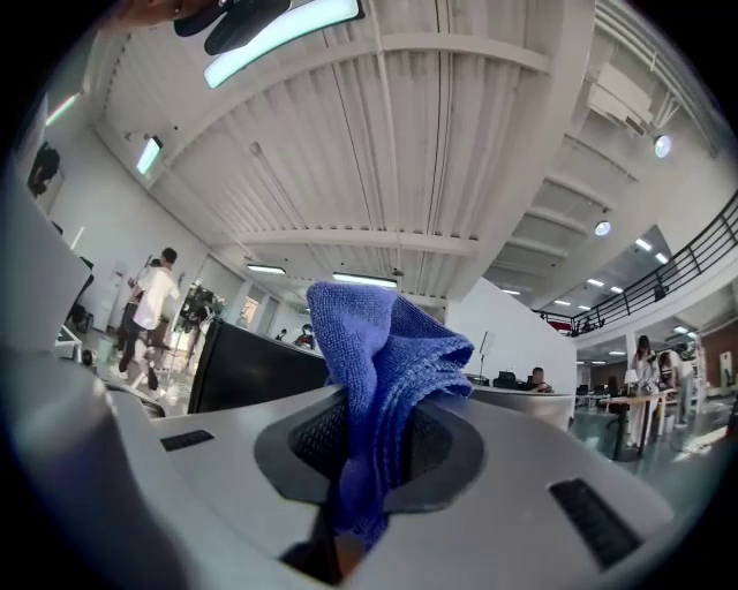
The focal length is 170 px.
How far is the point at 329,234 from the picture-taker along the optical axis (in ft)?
8.29

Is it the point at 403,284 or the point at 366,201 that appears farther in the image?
the point at 403,284

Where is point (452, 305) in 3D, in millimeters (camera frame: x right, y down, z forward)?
(1583, 177, 3322)

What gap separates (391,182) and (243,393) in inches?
79.70

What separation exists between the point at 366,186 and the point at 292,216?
135.2 cm

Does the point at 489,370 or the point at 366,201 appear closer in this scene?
the point at 366,201

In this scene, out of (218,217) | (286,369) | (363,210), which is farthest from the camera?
(218,217)

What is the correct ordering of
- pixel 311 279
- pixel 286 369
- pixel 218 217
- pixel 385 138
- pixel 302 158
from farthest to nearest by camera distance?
pixel 311 279, pixel 218 217, pixel 302 158, pixel 385 138, pixel 286 369

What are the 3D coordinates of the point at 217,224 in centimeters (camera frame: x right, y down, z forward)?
(-339.0, -158.9, 288.2)

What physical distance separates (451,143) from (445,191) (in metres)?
0.52

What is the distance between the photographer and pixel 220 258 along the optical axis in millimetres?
3644

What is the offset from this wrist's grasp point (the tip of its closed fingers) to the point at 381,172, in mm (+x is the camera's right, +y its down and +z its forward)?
(84, -1325, 1449)

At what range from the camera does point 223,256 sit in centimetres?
372.0

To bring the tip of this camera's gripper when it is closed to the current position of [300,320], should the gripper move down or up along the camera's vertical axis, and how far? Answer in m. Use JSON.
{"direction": "down", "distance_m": 0.607}

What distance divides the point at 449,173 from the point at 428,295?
2779 millimetres

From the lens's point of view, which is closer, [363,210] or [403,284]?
[363,210]

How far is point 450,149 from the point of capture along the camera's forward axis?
1.17 meters

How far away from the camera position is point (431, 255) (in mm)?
2590

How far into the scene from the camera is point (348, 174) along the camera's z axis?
164.9 cm

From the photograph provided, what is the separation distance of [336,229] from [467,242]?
1.87 meters

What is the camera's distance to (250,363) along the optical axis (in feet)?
0.41

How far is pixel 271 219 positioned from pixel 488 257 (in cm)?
330.6

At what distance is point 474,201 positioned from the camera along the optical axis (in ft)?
5.15

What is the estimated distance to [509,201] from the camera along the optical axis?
4.105ft

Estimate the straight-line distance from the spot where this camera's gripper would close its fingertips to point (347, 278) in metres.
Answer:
3.11

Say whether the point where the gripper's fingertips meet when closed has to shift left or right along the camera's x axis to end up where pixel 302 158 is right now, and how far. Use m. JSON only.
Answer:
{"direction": "left", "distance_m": 0.758}

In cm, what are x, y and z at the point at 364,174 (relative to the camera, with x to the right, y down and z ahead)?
(-9.0, -129.3, 161.8)
